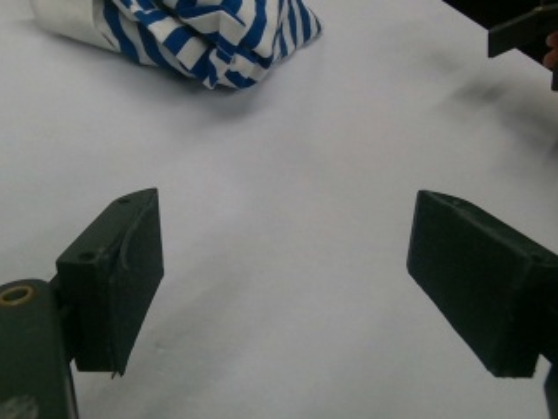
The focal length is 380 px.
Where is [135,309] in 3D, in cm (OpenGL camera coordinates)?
(-3.0, -2.1, -7.7)

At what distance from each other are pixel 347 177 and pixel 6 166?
175mm

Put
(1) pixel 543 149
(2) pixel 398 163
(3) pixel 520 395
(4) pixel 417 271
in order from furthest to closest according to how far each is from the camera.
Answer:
(1) pixel 543 149, (2) pixel 398 163, (3) pixel 520 395, (4) pixel 417 271

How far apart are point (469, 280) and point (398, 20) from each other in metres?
0.41

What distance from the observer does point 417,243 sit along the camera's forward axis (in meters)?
0.11

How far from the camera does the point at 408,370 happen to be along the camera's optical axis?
6.64 inches

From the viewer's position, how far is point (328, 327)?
0.542 feet

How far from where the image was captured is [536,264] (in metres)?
0.07

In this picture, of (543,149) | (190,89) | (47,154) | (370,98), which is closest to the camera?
(47,154)

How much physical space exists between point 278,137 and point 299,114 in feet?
0.10

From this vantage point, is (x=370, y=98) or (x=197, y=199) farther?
(x=370, y=98)

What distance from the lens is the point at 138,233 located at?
0.08 meters

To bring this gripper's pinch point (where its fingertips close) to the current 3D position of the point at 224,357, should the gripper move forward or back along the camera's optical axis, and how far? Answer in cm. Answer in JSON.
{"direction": "forward", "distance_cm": 2.8}

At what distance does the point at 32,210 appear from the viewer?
5.58 inches

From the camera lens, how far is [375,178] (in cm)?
24.0

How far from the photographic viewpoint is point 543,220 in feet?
0.93

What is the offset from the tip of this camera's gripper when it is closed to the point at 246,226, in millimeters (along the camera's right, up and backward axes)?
(-16, -6, -67)

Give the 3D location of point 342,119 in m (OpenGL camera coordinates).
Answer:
(0.043, 0.062, -0.266)

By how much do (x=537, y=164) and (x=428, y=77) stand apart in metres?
0.12

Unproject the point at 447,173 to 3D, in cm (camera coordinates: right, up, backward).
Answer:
(11.7, 2.5, -27.5)

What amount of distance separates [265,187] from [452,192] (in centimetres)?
13.8

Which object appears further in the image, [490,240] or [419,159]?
[419,159]

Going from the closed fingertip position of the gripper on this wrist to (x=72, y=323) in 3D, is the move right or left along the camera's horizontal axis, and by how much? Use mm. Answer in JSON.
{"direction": "left", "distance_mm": 37}

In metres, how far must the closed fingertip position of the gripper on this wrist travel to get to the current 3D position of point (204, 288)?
0.06

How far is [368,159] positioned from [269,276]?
11.9 cm

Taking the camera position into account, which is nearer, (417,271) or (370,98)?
(417,271)

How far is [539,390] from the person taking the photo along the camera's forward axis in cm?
19.2
